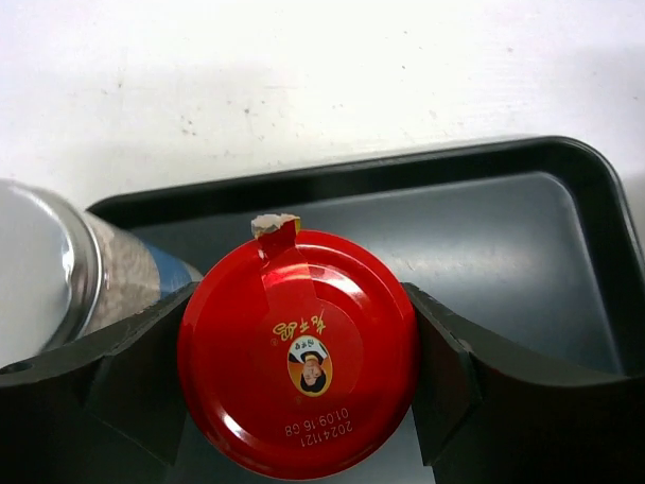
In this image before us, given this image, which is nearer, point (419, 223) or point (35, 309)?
point (35, 309)

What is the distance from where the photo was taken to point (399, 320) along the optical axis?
0.368 feet

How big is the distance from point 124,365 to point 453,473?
0.245 ft

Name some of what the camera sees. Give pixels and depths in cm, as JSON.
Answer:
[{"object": "red-capped jar", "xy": [298, 342], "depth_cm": 10.7}, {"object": "silver-lidded jar", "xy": [30, 269], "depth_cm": 11.1}, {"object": "dark tray", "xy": [491, 158], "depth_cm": 26.4}]

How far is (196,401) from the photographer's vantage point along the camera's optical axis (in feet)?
0.335

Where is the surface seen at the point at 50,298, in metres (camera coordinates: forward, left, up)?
(0.109, 0.074, -0.015)

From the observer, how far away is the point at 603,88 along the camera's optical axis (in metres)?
0.296

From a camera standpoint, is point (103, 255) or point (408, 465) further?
point (408, 465)

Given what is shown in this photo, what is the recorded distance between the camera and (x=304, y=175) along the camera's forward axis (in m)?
0.251

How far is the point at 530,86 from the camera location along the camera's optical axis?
295mm

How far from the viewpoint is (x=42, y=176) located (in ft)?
0.894

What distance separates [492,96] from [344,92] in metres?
0.105

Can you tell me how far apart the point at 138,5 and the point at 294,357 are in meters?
0.310

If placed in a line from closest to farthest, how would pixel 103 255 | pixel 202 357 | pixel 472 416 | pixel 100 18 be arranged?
pixel 472 416 → pixel 202 357 → pixel 103 255 → pixel 100 18

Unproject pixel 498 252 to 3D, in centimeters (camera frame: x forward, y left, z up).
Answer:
(26.9, -11.4, -0.7)

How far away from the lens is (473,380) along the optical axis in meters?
0.078

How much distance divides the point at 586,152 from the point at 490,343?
227 mm

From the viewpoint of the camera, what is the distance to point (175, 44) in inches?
11.63
